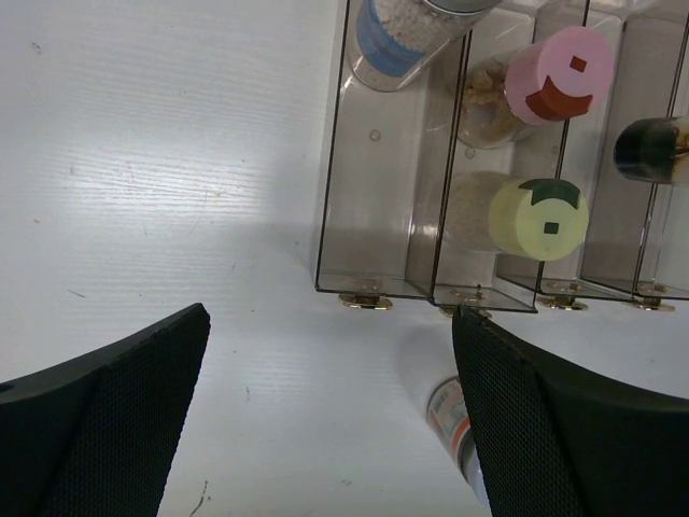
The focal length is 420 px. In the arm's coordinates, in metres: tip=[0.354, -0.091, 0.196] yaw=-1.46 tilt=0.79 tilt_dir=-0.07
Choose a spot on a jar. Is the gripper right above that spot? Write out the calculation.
Jar: at (546, 83)
Spot straight below the gripper: (295, 257)
Offset right in the image ≈ 0.127 m
Offset up in the image ≈ 0.106 m
Image right, in the arm's axes = (cos(yaw), sin(yaw)) = (cos(-1.46), sin(-1.46)) = (0.111, -0.994)
Image up, in the arm's axes = (-sin(yaw), cos(yaw)) = (0.994, 0.111)
Move = offset right × image right + offset up × image up = 0.127 × (0.111, -0.994) + 0.106 × (0.994, 0.111) = (0.119, -0.114) m
Target = tip + move = (0.354, -0.091) + (0.119, -0.114) = (0.473, -0.205) m
Distance to move = √(0.119² + (-0.114)²) = 0.165 m
Lined up (within 0.02 m)? 0.165 ≥ 0.02, so no
